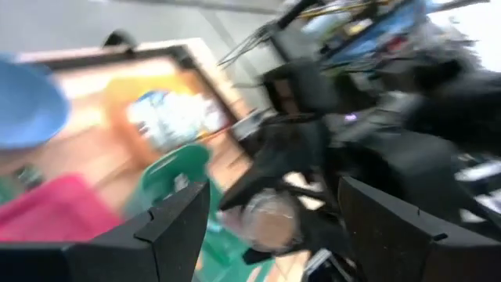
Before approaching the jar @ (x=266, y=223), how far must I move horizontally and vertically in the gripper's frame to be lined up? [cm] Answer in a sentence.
Aligning the claw with the jar @ (x=266, y=223) in the end effector's frame takes 0.2 cm left and 4.6 cm down.
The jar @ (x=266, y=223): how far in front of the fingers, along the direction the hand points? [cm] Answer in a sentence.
Projected onto the approach axis, the distance from the fingertips to the jar @ (x=266, y=223) comes to 3.6 cm.
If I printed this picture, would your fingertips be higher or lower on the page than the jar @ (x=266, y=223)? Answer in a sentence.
In the picture, the fingertips appear higher than the jar @ (x=266, y=223).
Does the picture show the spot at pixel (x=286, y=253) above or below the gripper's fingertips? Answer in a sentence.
The spot at pixel (x=286, y=253) appears below the gripper's fingertips in the picture.
